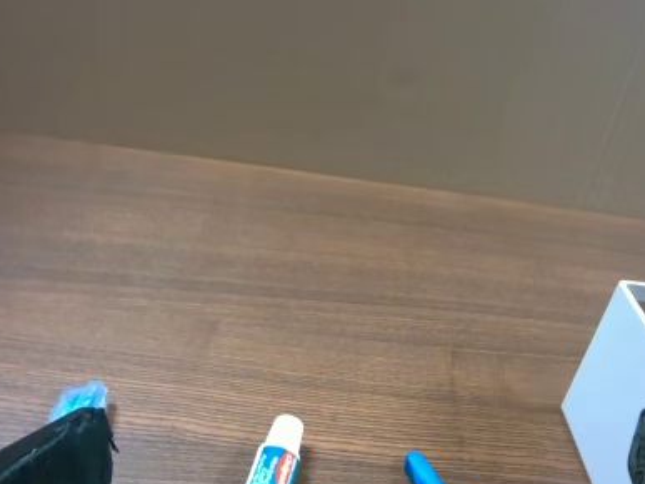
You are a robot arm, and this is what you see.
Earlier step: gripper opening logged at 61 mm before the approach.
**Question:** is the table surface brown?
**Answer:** Yes, brown wood grain.

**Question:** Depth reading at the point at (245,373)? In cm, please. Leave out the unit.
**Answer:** 34.3

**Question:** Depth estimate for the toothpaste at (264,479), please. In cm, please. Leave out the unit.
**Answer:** 25.5

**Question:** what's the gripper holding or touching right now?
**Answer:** Nothing clearly held; the fingers are wide apart.

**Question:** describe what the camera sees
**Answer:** A brown wood-grain tabletop against a plain grey-brown backdrop, with a white-capped tube, a blue-tipped item and a clear light-blue item along the bottom edge, a white box-like container at the right, and dark gripper fingers in the lower corners.

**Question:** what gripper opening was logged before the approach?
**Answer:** 61 mm

